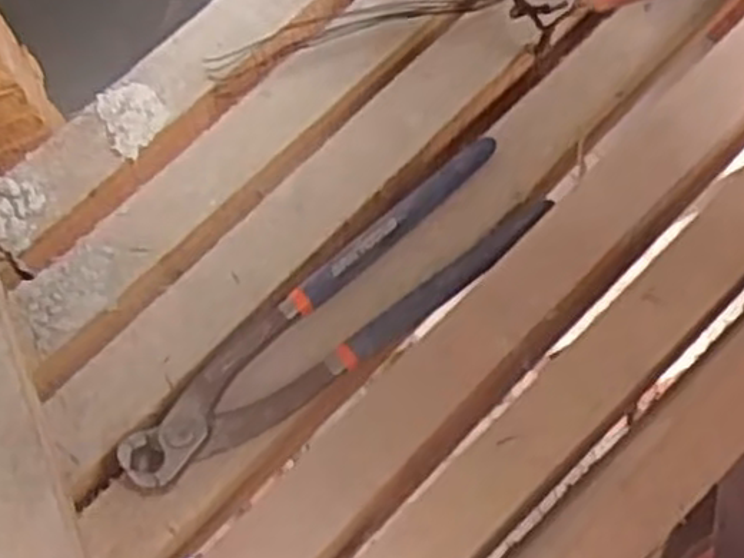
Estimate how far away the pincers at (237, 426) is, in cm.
43.7
